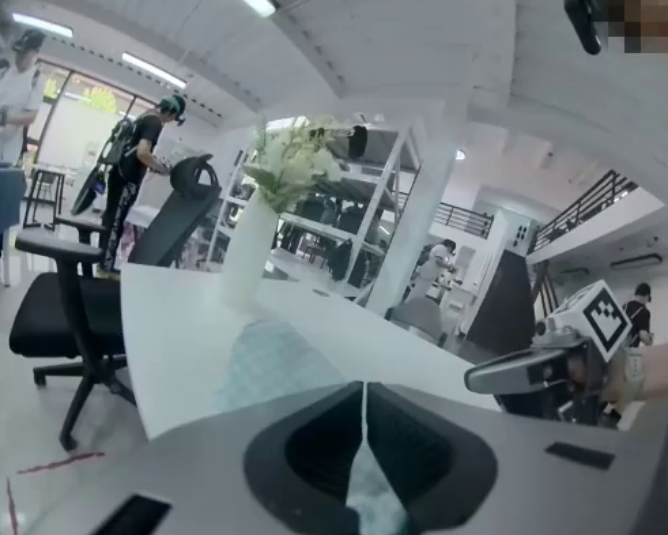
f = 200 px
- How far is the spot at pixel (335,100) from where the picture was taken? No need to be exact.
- 233 cm.
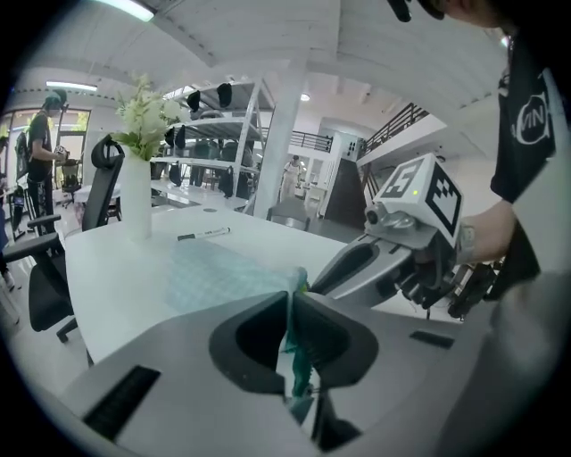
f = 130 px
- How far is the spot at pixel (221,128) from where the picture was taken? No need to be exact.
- 121 cm.
